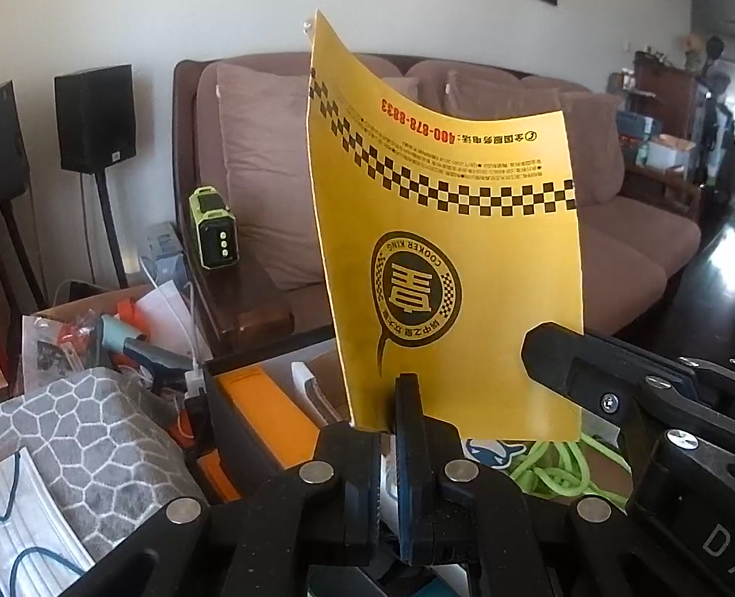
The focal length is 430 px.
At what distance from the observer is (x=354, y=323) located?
0.392ft

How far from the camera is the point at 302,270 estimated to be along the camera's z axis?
0.889 metres

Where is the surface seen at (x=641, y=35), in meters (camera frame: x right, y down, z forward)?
(1.866, -1.787, 2.060)

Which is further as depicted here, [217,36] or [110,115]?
[217,36]

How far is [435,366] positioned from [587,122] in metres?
1.743

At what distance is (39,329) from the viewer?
62.1 cm

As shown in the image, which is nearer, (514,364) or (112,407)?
(514,364)

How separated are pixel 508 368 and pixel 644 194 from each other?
204.4cm

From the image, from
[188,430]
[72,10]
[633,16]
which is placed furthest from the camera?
[633,16]

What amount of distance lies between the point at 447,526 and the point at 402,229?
0.095 meters

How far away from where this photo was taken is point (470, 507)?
0.240 feet

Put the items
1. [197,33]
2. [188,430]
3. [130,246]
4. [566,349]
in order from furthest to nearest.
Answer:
1. [130,246]
2. [197,33]
3. [188,430]
4. [566,349]

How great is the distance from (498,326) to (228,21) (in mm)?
1172

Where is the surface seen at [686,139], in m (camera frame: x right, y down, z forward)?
(2.028, -0.997, 2.021)

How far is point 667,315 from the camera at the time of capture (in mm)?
1697

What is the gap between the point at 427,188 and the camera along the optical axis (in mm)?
148

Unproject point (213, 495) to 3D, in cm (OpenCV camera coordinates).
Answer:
(-14.1, 18.0, 34.2)

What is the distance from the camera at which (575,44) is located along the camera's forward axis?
5.657 feet

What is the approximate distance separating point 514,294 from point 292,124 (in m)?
0.856

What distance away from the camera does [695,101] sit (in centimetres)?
195.0

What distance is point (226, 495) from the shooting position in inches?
13.14

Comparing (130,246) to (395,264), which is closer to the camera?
(395,264)

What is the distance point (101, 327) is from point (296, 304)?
0.386 metres
